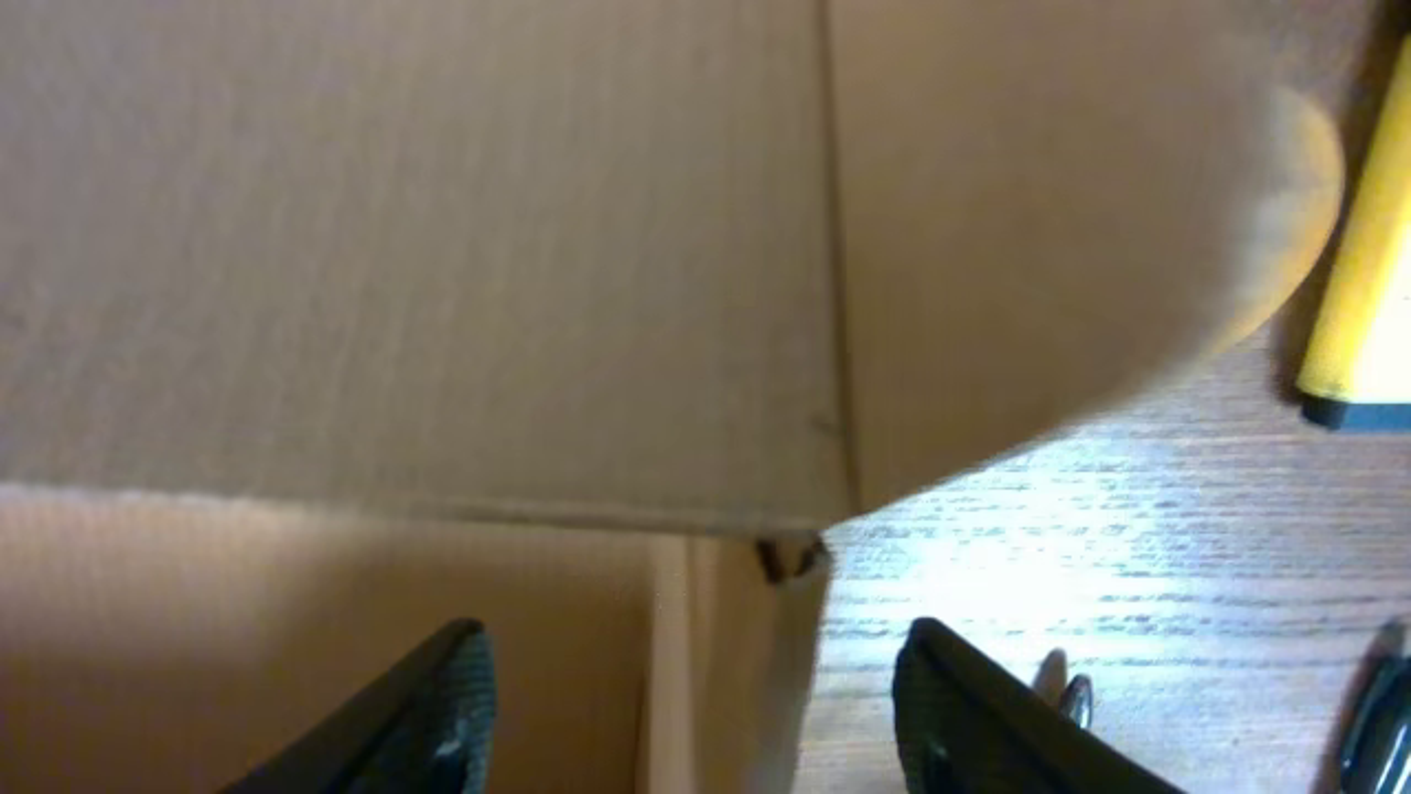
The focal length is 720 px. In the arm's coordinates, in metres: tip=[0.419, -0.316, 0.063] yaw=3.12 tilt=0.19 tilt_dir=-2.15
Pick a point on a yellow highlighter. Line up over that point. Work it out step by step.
Yellow highlighter: pixel (1354, 378)
Spot straight below the gripper: (673, 457)
Error right in the picture ~ 0.150 m
Error up in the picture ~ 0.021 m
Picture right, in the arm's axes = (cos(yaw), sin(yaw)) = (cos(3.12), sin(3.12)) = (-1.000, 0.022)
Picture up, in the arm's axes = (-sin(yaw), cos(yaw)) = (-0.022, -1.000)
Move = error right * picture right + error up * picture up = 0.150 * (-1.000, 0.022) + 0.021 * (-0.022, -1.000) = (-0.150, -0.018) m
Target = tip + move = (0.419, -0.316) + (-0.150, -0.018) = (0.269, -0.334) m
Length of the move = sqrt((-0.150)**2 + (-0.018)**2) = 0.151 m
Lined up before the move (within 0.02 m)? 0.151 >= 0.02, so no
